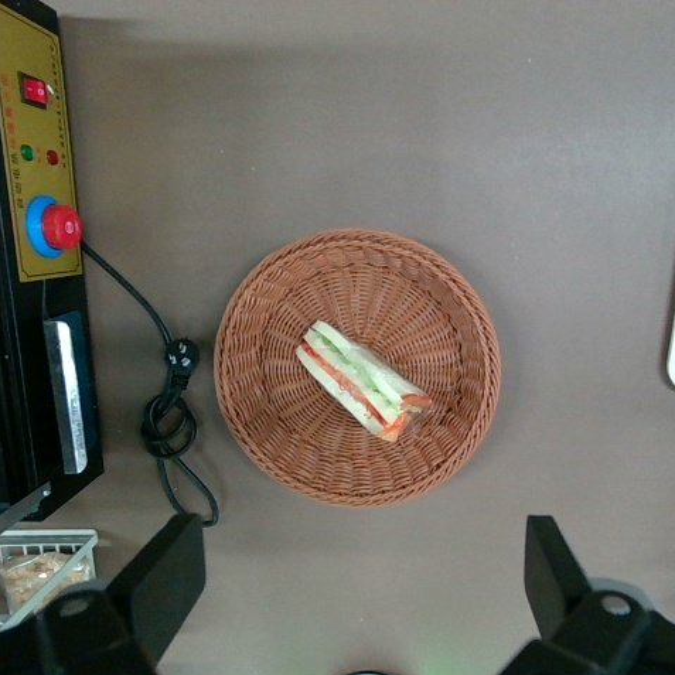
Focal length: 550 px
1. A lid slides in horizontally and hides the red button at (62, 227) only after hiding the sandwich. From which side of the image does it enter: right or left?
right
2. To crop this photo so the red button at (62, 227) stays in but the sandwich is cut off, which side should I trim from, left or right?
right
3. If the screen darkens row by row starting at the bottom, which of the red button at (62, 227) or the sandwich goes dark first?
the sandwich
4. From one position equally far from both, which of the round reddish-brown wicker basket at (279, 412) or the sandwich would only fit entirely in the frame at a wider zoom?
the round reddish-brown wicker basket
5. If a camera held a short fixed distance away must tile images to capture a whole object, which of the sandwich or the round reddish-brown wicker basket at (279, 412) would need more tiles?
the round reddish-brown wicker basket
